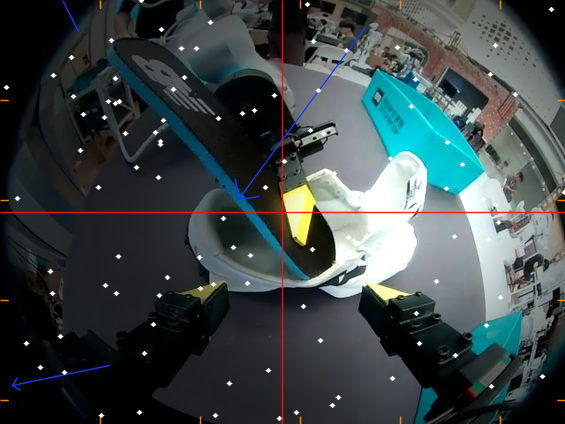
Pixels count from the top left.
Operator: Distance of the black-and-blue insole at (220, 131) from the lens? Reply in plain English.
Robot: Approximately 0.084 m.
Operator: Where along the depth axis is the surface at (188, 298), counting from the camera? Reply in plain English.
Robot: The surface at (188, 298) sits about 0.070 m away.
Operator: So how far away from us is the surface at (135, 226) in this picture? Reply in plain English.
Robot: Looks like 0.194 m.
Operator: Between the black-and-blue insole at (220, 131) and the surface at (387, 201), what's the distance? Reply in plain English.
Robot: They're about 0.149 m apart.
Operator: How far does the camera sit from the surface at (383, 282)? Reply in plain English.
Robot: Depth: 0.244 m.
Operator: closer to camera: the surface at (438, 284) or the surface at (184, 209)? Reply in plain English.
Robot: the surface at (184, 209)
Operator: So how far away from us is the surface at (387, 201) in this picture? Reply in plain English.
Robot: Around 0.160 m.
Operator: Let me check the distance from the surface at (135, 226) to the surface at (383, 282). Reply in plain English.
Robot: That's roughly 0.375 m.
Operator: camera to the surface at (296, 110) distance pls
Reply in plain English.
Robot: That's 0.401 m.
